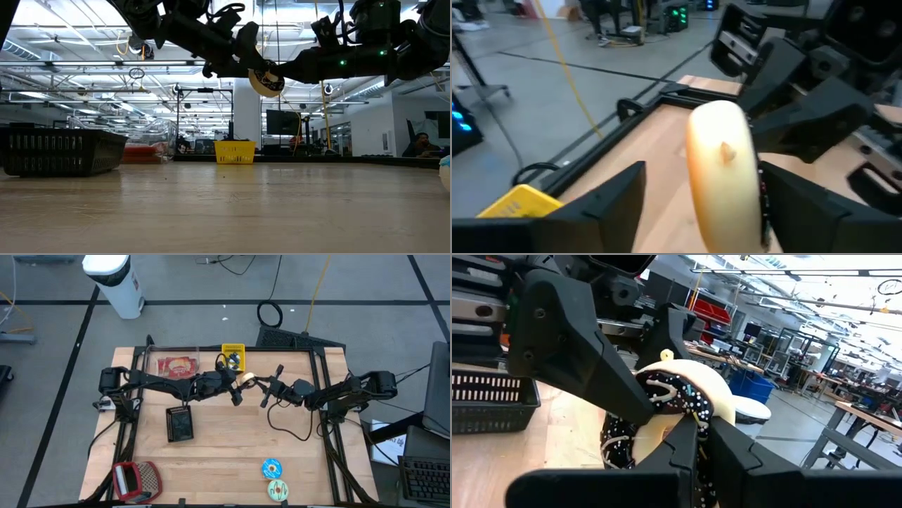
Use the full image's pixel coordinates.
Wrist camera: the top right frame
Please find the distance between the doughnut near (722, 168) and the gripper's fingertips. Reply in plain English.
About 0.9 inches.
